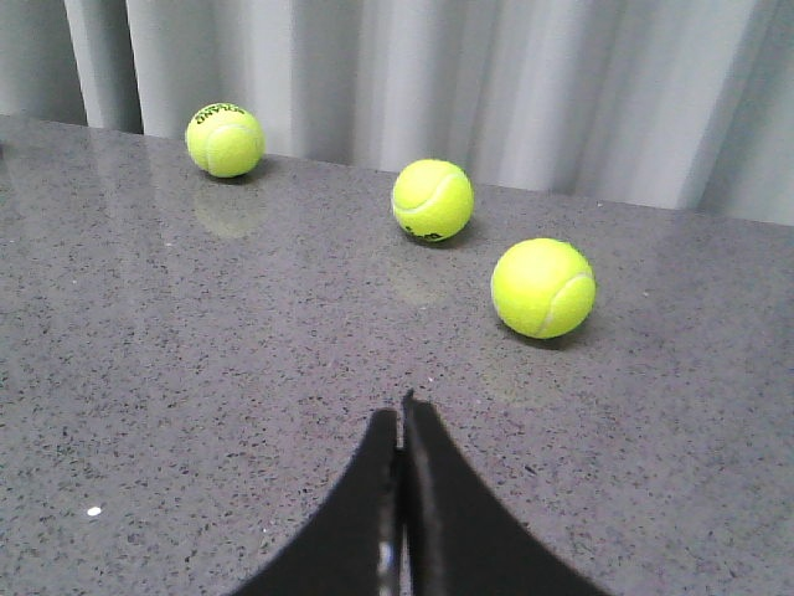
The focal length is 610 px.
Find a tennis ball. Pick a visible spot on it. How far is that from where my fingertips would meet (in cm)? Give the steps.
Where the fingertips would meet: at (408, 451), depth ≈ 11.7 cm
Tennis ball: at (541, 279), depth ≈ 38.4 cm
Ahead = object depth − fingertip depth = 38.4 − 11.7 = 26.7 cm
Right of the fingertips ≈ 9.0 cm
Down from the fingertips ≈ -3.4 cm
Distance = √(ahead² + right² + down²) = √(26.7² + 9.0² + (-3.4)²) = 28.4 cm
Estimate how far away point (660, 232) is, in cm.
56.9
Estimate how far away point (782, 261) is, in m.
0.544
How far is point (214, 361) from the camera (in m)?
0.368
